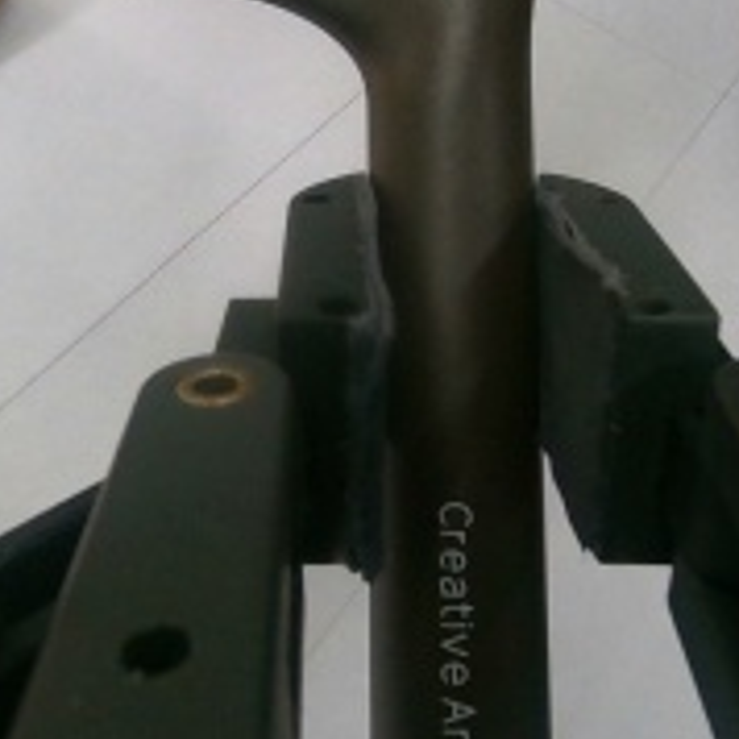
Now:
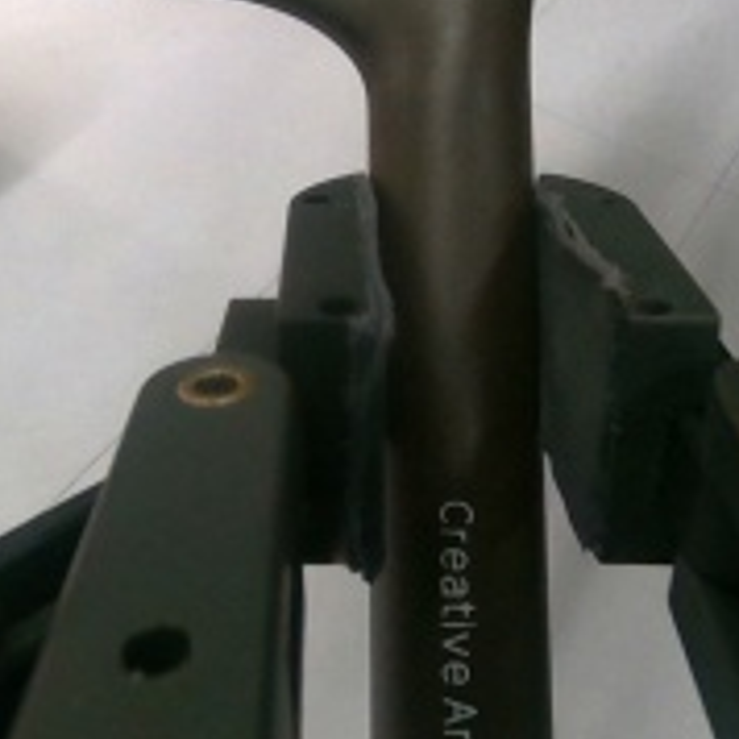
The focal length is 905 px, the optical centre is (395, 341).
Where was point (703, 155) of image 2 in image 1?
[715, 63]
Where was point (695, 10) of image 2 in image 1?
out of view
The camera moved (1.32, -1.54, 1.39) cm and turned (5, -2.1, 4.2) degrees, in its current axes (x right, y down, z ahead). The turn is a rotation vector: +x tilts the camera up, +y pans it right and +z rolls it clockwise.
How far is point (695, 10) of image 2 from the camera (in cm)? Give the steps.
Match in image 1: out of view, so can't triangulate
Estimated depth ≈ 35.8 cm
